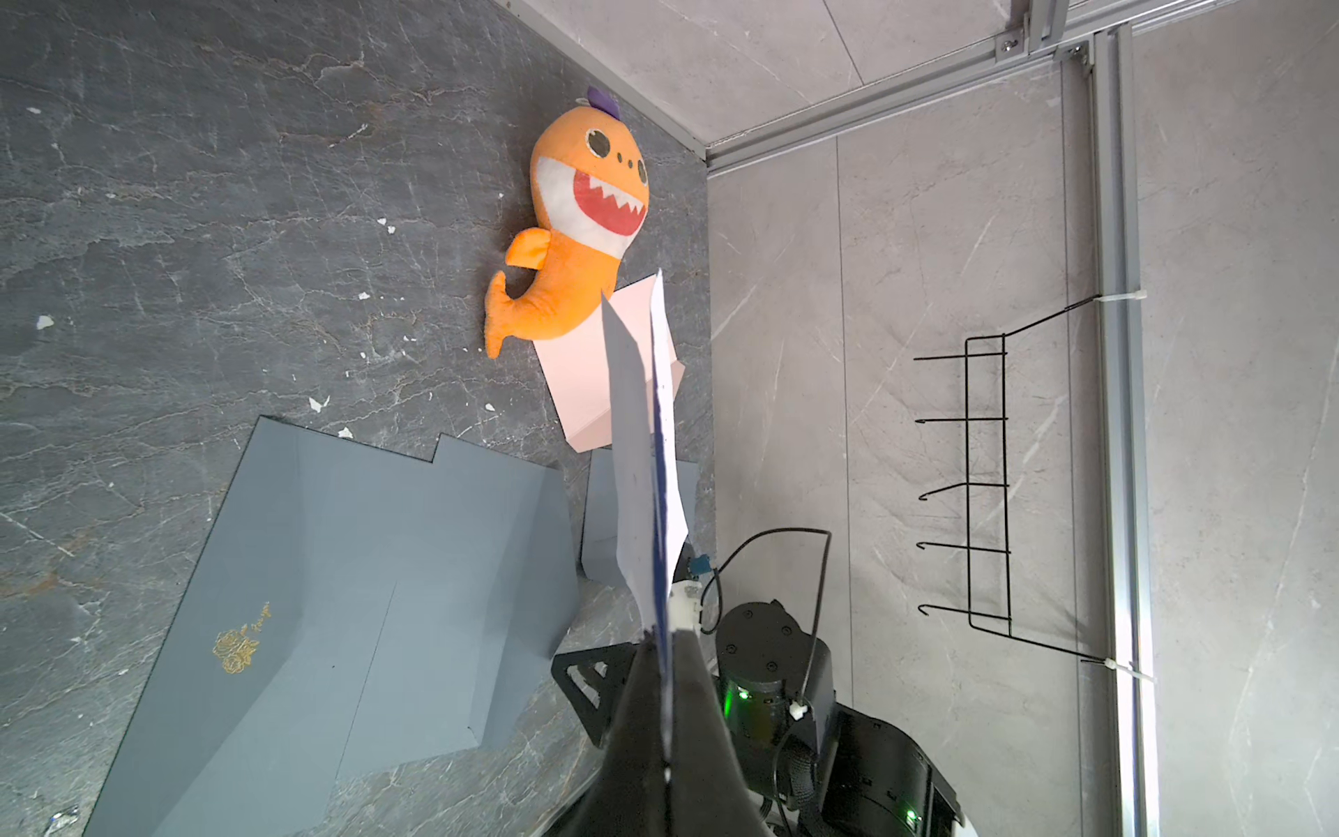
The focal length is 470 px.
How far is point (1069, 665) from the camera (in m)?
0.547
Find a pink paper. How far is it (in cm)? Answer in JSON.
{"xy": [574, 364], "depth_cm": 48.4}
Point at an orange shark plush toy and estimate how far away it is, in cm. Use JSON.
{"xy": [588, 169], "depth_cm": 39.4}
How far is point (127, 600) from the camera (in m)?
0.234
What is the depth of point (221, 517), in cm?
26.2
